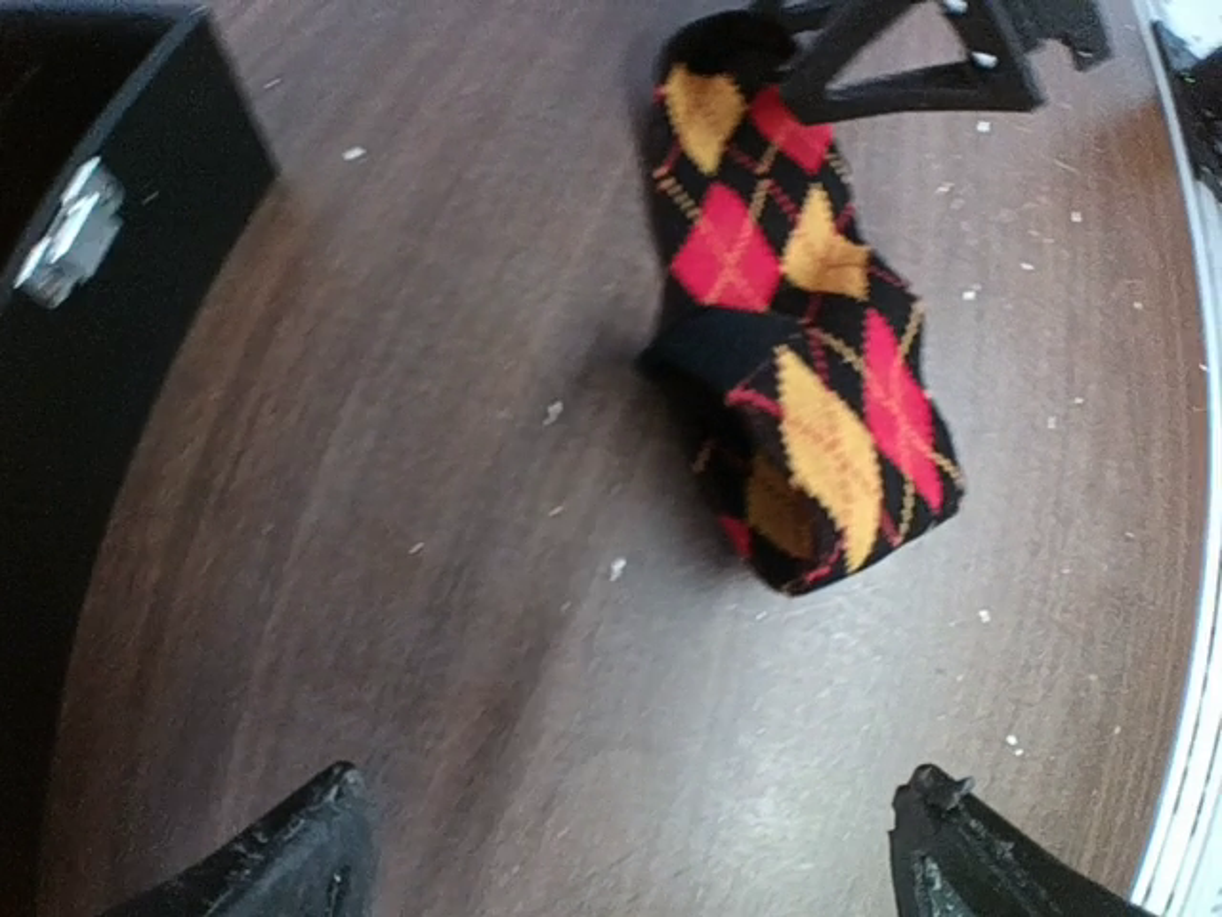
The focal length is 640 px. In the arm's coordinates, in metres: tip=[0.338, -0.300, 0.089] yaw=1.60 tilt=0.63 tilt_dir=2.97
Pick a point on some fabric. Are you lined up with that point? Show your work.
Fabric: at (783, 352)
Where the gripper would land, going straight down: (592, 721)
Error right in the picture: about 0.044 m
Error up in the picture: about 0.095 m
Picture right, in the arm's axes = (cos(yaw), sin(yaw)) = (cos(1.60), sin(1.60)) = (-0.029, 1.000)
Picture up, in the arm's axes = (-sin(yaw), cos(yaw)) = (-1.000, -0.029)
Move = error right * picture right + error up * picture up = 0.044 * (-0.029, 1.000) + 0.095 * (-1.000, -0.029) = (-0.096, 0.041) m
Goal = tip + move = (0.338, -0.300) + (-0.096, 0.041) = (0.242, -0.259) m
Distance to move = sqrt((-0.096)^2 + 0.041^2) = 0.104 m
Lined up (within 0.02 m)? 0.104 >= 0.02, so no
